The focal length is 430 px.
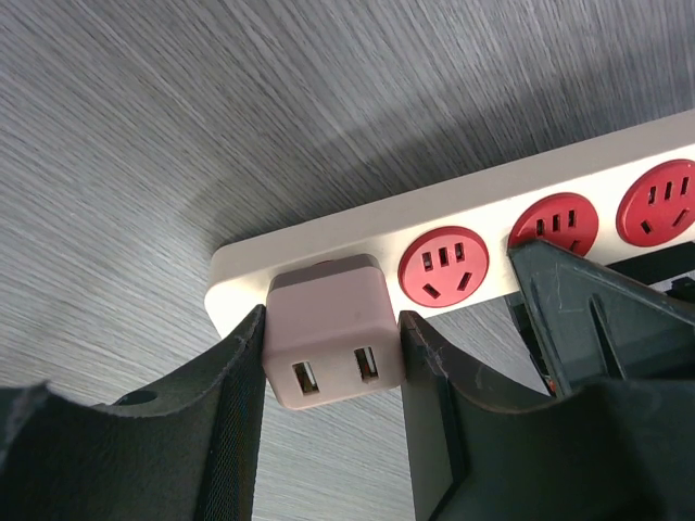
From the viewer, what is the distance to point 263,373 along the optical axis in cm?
12.4

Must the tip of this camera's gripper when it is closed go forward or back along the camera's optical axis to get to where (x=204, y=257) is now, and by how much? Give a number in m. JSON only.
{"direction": "forward", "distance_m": 0.038}

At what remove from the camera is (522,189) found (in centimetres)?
15.5

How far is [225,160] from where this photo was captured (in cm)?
16.6

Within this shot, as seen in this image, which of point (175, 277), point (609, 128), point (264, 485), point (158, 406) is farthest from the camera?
point (264, 485)

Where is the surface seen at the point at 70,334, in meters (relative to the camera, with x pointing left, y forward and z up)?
(0.124, 0.188, -0.032)

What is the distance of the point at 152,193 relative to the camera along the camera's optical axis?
0.164 m

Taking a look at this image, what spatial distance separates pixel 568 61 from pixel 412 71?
7.6 centimetres

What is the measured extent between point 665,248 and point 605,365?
5.9 centimetres

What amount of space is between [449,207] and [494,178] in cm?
2.4

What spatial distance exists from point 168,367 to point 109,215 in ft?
0.293

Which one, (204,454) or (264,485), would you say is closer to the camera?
(204,454)

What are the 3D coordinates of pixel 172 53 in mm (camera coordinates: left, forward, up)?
(59, 140, 69)

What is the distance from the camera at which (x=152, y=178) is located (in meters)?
0.161

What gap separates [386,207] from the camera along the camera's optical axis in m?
0.166

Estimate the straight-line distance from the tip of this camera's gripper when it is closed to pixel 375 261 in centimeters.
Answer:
2.3

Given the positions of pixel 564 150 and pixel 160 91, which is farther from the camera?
pixel 564 150

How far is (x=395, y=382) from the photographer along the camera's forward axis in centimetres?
12.8

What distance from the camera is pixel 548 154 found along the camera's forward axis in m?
0.166

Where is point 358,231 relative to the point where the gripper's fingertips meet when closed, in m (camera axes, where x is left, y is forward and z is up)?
(-0.007, 0.010, 0.030)

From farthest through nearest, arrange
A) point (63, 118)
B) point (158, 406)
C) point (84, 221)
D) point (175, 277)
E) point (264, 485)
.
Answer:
point (264, 485) > point (175, 277) > point (84, 221) > point (63, 118) > point (158, 406)

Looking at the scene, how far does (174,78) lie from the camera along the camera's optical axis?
14.5 cm

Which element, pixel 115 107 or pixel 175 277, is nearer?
pixel 115 107

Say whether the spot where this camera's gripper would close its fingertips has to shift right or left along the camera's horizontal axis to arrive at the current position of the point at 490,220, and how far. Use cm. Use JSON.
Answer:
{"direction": "right", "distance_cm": 5.6}

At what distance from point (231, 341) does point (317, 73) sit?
0.105m

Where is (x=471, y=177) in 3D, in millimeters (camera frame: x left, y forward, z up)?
(-48, 167, 34)

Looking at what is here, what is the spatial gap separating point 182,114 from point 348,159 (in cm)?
6.7
